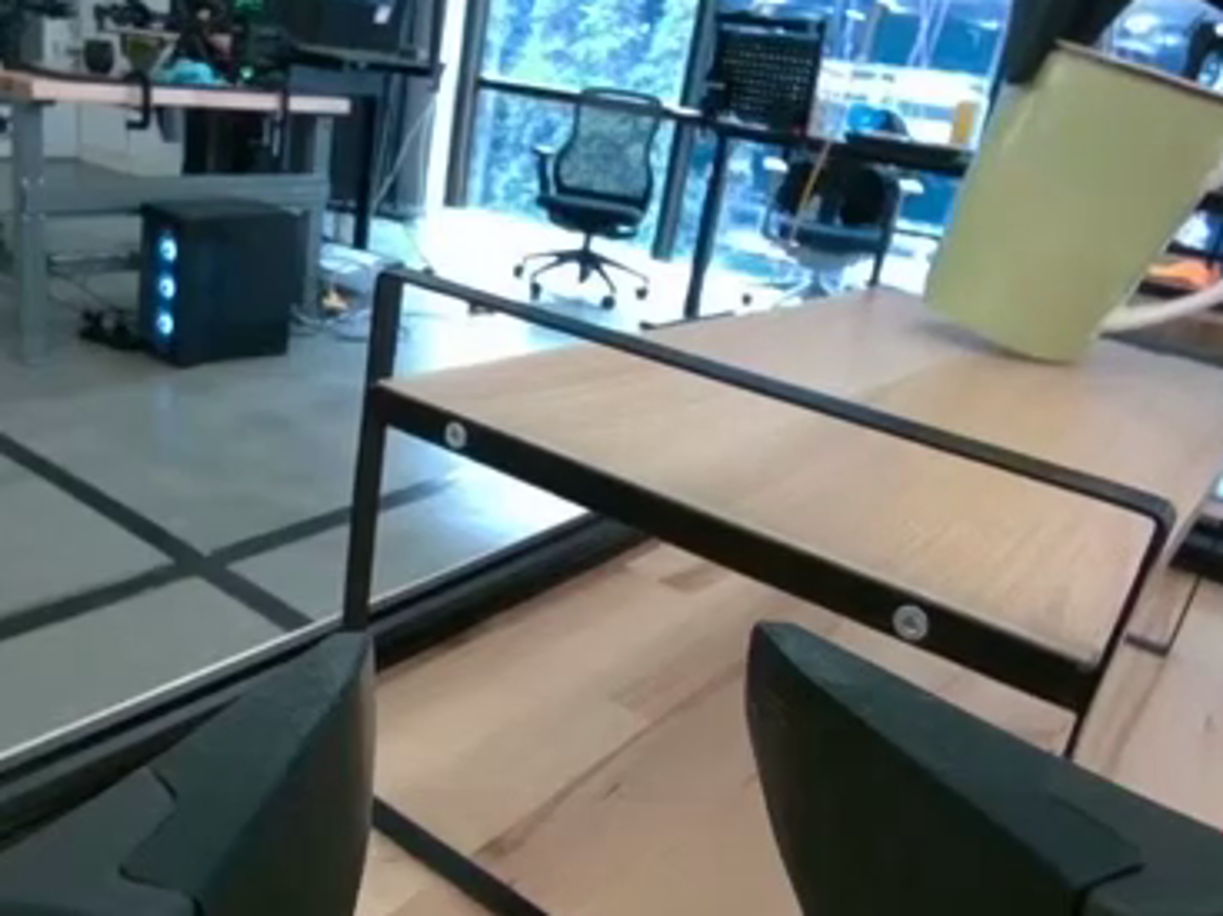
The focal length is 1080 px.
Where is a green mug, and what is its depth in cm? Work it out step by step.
Position in the image: (1108, 148)
Opposite edges: (1079, 357), (1180, 82)
Span in pixels = sqrt((1180 - 1079)^2 + (357 - 82)^2) = 293 px
Physical span: about 10.9 cm
Distance = focal length * physical span / span in pixels = 1080 * 10.9 / 293 = 40.2 cm
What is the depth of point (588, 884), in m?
0.350
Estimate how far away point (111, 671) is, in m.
1.943
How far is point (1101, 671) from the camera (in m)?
0.214
